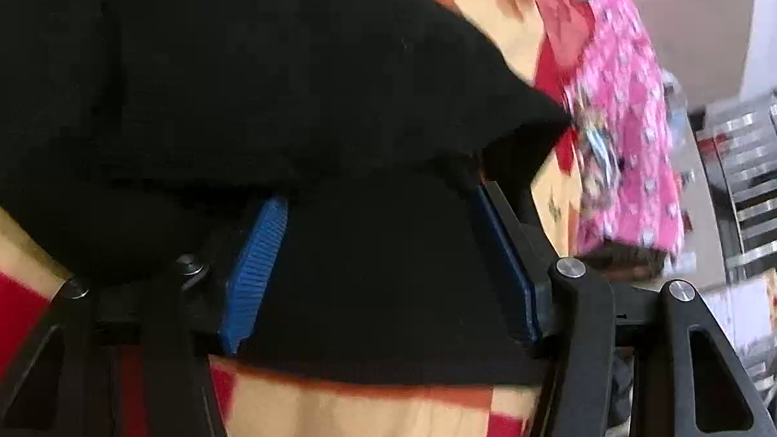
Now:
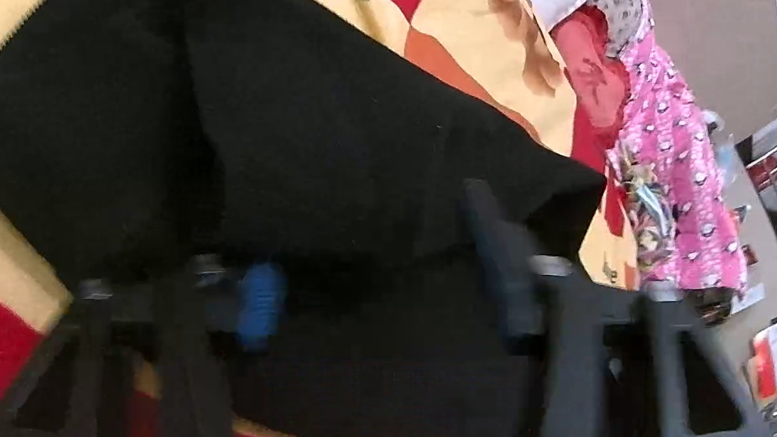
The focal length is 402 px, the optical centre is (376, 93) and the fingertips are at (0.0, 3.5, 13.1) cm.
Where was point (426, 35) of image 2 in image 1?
out of view
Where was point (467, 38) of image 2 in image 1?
out of view
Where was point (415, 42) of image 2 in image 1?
out of view
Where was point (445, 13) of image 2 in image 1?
out of view
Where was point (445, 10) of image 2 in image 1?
out of view
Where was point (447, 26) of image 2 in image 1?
out of view
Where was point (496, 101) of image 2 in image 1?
[465, 16]
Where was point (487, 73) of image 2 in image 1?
out of view
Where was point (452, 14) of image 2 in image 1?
out of view
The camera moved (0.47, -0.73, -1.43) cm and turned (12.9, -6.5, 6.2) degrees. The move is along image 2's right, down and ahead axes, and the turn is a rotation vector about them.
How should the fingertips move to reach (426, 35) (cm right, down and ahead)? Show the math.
Same point in image 1: out of view, so can't triangulate
Depth ~ 33.0 cm
Right of the camera = (x - centre x) * depth / focal length = (426 - 376) * 33.0 / 402 = 4.1 cm
Down from the camera = (y - centre y) * depth / focal length = (35 - 93) * 33.0 / 402 = -4.8 cm
From the fingertips = (right, down, depth) - fingertips = (4.1, -4.8, 33.0) - (0.0, 3.5, 13.1) = (4.1, -8.3, 19.9) cm
Between the fingers? no
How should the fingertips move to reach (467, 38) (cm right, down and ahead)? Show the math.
Same point in image 1: out of view, so can't triangulate
Depth ~ 36.6 cm
Right of the camera ~ 8.5 cm
Down from the camera ~ -5.1 cm
From the fingertips = (right, down, depth) - fingertips = (8.5, -5.1, 36.6) - (0.0, 3.5, 13.1) = (8.5, -8.6, 23.5) cm
Between the fingers? no
